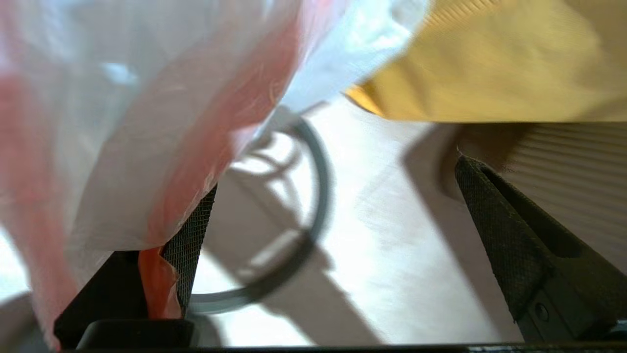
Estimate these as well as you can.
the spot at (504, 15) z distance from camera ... 0.18 metres.
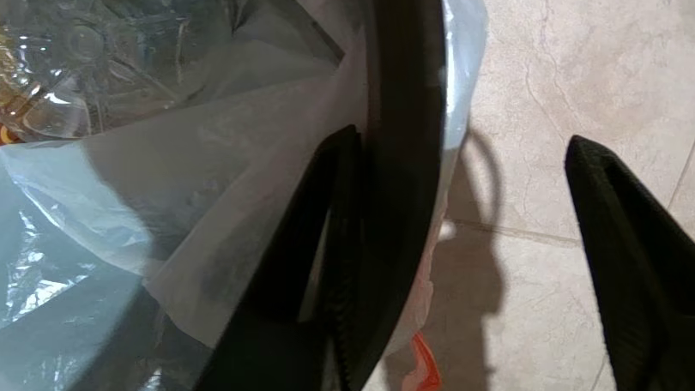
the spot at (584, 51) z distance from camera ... 0.38 metres.
